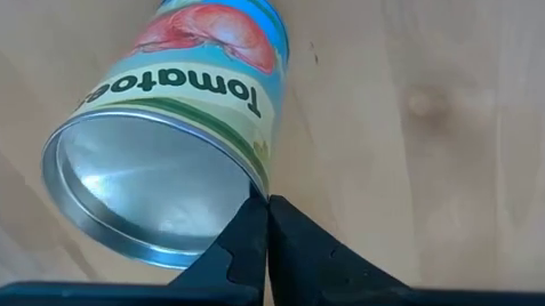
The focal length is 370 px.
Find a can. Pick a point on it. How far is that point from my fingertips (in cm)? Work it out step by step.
Where the fingertips would meet: pixel (263, 211), depth ≈ 11.0 cm
Can: pixel (159, 150), depth ≈ 11.2 cm
Ahead = object depth - fingertip depth = 11.2 - 11.0 = 0.2 cm
Right of the fingertips ≈ -3.1 cm
Down from the fingertips ≈ -1.8 cm
Total distance = √(ahead² + right² + down²) = √(0.2² + (-3.1)² + (-1.8)²) = 3.6 cm
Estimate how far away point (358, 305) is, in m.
0.046
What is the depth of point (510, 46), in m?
0.173
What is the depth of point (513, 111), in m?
0.191
